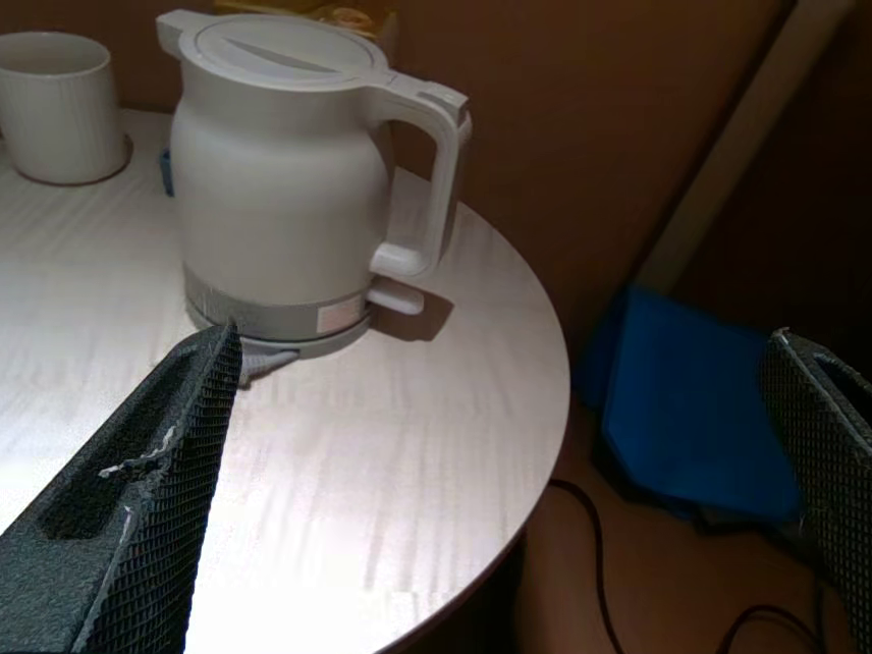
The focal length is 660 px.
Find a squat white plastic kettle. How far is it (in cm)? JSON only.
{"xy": [283, 173], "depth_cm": 35.8}
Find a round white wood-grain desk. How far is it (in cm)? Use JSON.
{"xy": [9, 407], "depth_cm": 38.9}
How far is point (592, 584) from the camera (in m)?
0.731
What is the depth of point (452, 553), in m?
0.359
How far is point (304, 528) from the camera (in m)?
0.360
